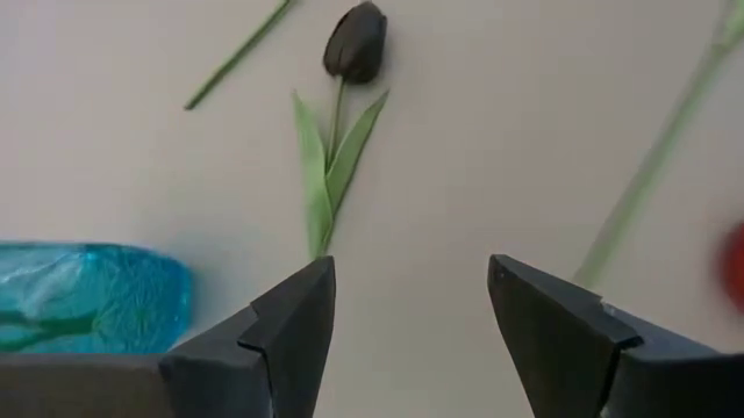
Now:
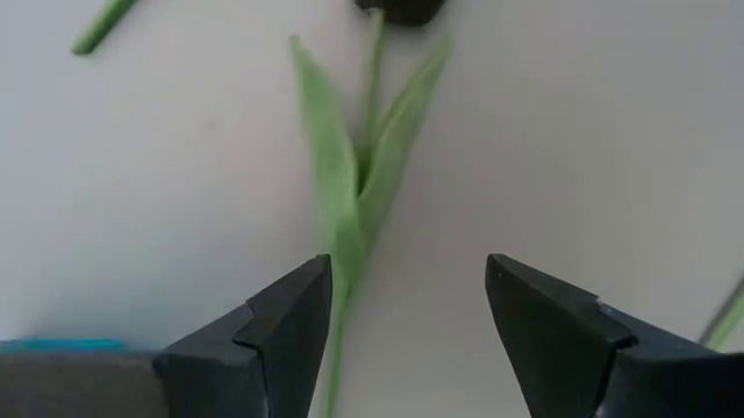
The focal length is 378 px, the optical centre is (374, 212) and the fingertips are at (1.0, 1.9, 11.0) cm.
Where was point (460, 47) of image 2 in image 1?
[393, 94]
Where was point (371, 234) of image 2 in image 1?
[335, 205]
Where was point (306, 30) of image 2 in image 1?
[301, 86]
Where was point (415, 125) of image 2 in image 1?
[365, 139]
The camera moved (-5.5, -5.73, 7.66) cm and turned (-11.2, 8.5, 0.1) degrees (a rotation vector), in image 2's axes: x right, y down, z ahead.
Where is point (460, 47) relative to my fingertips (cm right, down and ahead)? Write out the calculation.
In image 1: (393, 94)
Lens distortion: small
Without the rotation = (393, 94) rotated by (11.2, -8.5, -0.1) degrees = (336, 6)
Parallax in x = 336 - 460 = -124 px
Pixels from centre = 336 - 374 = -38 px
Depth = (focal length * move right - pixels from centre * move ahead) / parallax = (378 * (-5.5) - (-38) * 7.66) / (-124) = (-2079 - (-291.08)) / (-124) = -1787.92 / (-124) = 14.4 cm
Right of the camera = (x - centre x) * depth / focal length = (460 - 374) * 14.4 / 378 = 3.3 cm
Down from the camera = (y - centre y) * depth / focal length = (47 - 212) * 14.4 / 378 = -6.3 cm
From the fingertips = (right, down, depth) - fingertips = (3.3, -6.3, 14.4) - (1.0, 1.9, 11.0) = (2.3, -8.2, 3.4) cm
Between the fingers? no
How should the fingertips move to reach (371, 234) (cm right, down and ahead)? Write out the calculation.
In image 1: (335, 205)
Lens distortion: small
Without the rotation = (335, 205) rotated by (11.2, -8.5, -0.1) degrees = (275, 129)
Parallax in y = 129 - 234 = -105 px
Pixels from centre = 129 - 212 = -83 px
Depth = (focal length * move down - pixels from centre * move ahead) / parallax = (378 * (-5.73) - (-83) * 7.66) / (-105) = (-2165.94 - (-635.78)) / (-105) = -1530.16 / (-105) = 14.6 cm
Right of the camera = (x - centre x) * depth / focal length = (371 - 374) * 14.6 / 378 = -0.1 cm
Down from the camera = (y - centre y) * depth / focal length = (234 - 212) * 14.6 / 378 = 0.8 cm
From the fingertips = (right, down, depth) - fingertips = (-0.1, 0.8, 14.6) - (1.0, 1.9, 11.0) = (-1.1, -1.1, 3.6) cm
Between the fingers? no
